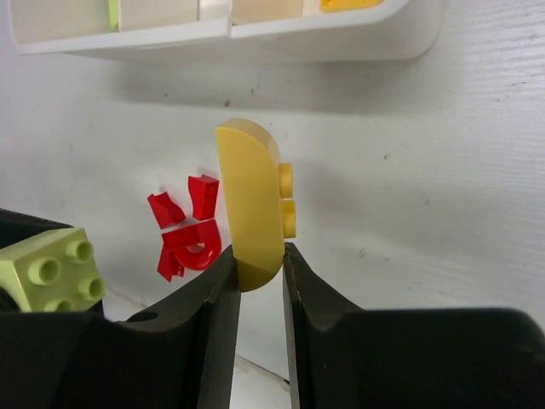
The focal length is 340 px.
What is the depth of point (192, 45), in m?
0.148
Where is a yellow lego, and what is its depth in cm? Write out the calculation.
Location: (258, 182)
Opposite edges: (226, 206), (290, 198)
Size in the image = √((290 − 226)² + (206 − 198)²) = 64 px
Real size ≈ 2.3 cm
Distance from the camera = focal length × real size ÷ size in the image = 340 × 2.3 ÷ 64 = 12.2 cm
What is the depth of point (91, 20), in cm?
25.7
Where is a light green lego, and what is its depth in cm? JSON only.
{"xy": [48, 270], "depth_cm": 11.6}
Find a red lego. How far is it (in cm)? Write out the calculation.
Location: (203, 187)
Opposite edges: (203, 175), (203, 220)
Size in the image = 220 − 175 = 45 px
Real size ≈ 3.5 cm
Distance from the camera = focal length × real size ÷ size in the image = 340 × 3.5 ÷ 45 = 26.4 cm
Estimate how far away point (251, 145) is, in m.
0.110
